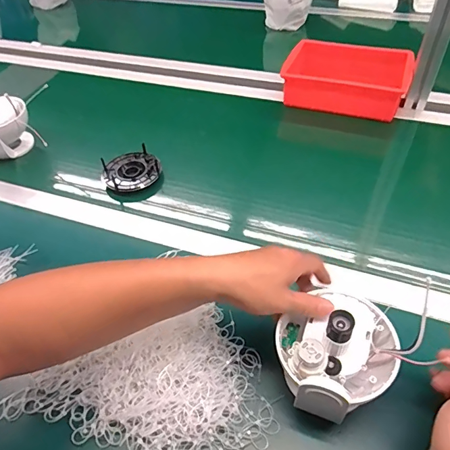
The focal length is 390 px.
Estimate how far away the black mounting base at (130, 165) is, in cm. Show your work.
Edges: (101, 180), (159, 160)
Real size ~ 10.7 cm
Size in pixels = sqrt((159 - 101)**2 + (180 - 160)**2) = 61 px
Distance = focal length * real size / size in pixels = 390 * 10.7 / 61 = 68.4 cm
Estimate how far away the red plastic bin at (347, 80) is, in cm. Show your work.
Edges: (280, 73), (410, 86)
Real size ~ 27.4 cm
Size in pixels = sqrt((410 - 280)**2 + (86 - 73)**2) = 131 px
Distance = focal length * real size / size in pixels = 390 * 27.4 / 131 = 81.6 cm
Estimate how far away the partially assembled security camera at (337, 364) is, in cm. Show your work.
Edges: (337, 291), (337, 424)
Real size ~ 13.1 cm
Size in pixels = 424 - 291 = 133 px
Distance = focal length * real size / size in pixels = 390 * 13.1 / 133 = 38.4 cm
